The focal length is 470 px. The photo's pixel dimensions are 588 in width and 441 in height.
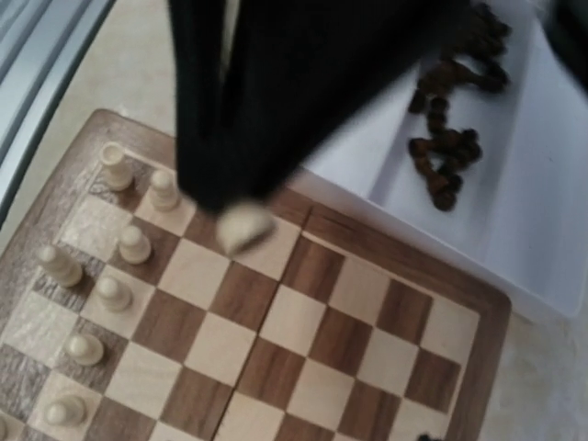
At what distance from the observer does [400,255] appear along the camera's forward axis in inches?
10.80

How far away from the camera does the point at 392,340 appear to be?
0.844ft

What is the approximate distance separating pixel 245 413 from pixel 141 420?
0.05 meters

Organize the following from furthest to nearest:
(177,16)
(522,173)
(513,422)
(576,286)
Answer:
(522,173) > (576,286) > (513,422) > (177,16)

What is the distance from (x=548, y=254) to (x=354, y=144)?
170 mm

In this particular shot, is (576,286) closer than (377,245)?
No

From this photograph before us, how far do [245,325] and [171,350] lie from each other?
41 millimetres

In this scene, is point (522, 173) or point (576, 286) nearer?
point (576, 286)

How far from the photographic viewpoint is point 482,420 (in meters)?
0.25

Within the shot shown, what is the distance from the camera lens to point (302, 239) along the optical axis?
266 mm

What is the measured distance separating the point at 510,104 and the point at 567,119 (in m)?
0.07

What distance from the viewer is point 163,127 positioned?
0.980 ft

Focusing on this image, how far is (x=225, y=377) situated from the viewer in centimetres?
23.2

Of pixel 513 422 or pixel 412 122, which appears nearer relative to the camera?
pixel 513 422

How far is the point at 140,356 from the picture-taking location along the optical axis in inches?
8.94

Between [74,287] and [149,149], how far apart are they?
8.9 cm

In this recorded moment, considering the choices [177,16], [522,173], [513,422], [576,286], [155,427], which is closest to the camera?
[177,16]

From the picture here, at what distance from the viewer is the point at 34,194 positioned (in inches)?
10.48

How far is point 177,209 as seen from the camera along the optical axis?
10.11 inches

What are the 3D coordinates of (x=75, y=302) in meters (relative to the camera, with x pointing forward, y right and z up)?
(0.229, -0.111, -0.042)

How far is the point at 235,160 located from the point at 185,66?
0.087 feet

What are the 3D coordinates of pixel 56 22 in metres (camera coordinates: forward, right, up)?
(0.308, -0.172, 0.146)

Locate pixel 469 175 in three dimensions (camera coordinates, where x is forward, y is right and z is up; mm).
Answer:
(333, 133, 33)
